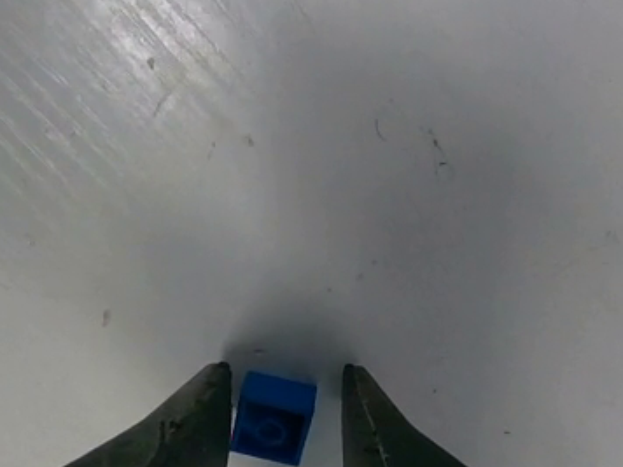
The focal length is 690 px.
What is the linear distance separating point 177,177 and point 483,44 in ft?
0.20

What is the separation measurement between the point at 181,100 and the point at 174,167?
0.01m

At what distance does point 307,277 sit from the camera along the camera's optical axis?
0.14 m

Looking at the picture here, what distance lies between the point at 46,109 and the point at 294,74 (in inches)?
1.87

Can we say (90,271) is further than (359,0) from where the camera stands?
Yes

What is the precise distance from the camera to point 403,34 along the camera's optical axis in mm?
120

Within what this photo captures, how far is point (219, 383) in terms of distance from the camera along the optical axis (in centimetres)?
13.5

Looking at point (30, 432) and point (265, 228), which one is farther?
point (30, 432)

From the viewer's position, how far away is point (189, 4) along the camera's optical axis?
0.398 feet

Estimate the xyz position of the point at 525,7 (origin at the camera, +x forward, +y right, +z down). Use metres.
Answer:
(0.117, 0.035, -0.037)

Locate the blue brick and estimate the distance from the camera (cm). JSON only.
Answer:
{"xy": [272, 417], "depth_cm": 14.4}

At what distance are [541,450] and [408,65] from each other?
0.291ft

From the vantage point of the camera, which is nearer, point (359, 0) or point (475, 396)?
point (359, 0)

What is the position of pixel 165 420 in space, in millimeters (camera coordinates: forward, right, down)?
(107, -23, 30)

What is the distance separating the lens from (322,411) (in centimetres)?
15.1

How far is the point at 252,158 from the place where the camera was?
0.13m

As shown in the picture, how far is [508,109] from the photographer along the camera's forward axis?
0.12 metres

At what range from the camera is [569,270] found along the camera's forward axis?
0.436 ft
